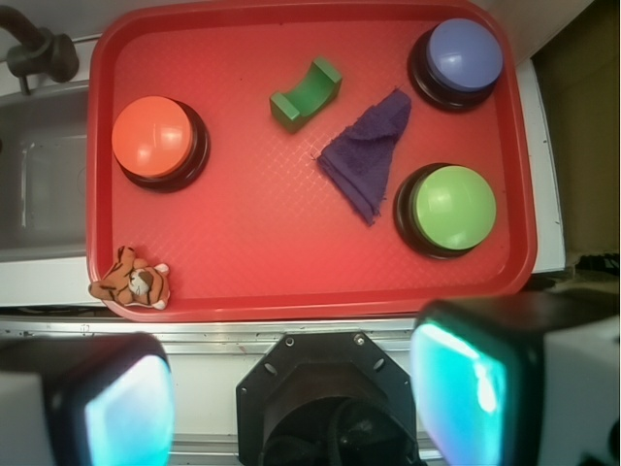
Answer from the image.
What's the z-distance of the spot at pixel (520,228) from the camera? Answer in cm.
30.2

How far off is the spot at pixel (317,279) from whoever took this picture? Answer in cm.
29.9

The spot at pixel (305,187) closer than 13 cm to the lens? Return a boolean.
False

Depth of the spot at pixel (564,239) from the viewer? Answer in cm.
32.4

In this picture, how far from the camera is the spot at pixel (72,129)? Answer in cm.
31.2

Tell me the distance from the viewpoint to the spot at pixel (414,252). Answer in cm.
30.3

